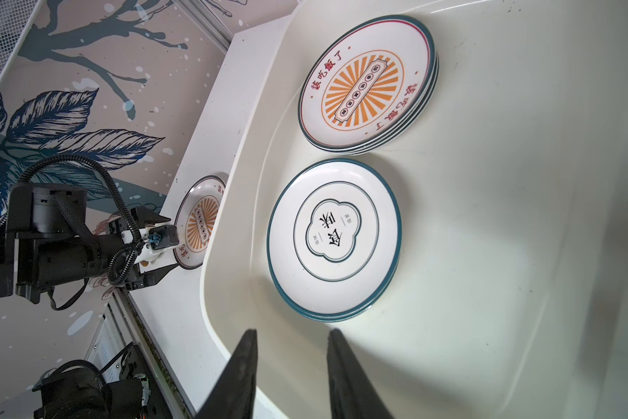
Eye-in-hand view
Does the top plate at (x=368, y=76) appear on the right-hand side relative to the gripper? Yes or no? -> Yes
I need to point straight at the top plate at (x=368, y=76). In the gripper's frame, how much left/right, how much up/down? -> Right: 11 centimeters and up: 9 centimeters
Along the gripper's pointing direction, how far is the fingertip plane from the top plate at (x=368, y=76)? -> 29 centimeters
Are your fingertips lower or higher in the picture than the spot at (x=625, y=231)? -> Lower
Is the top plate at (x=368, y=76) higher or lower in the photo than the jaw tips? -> Higher
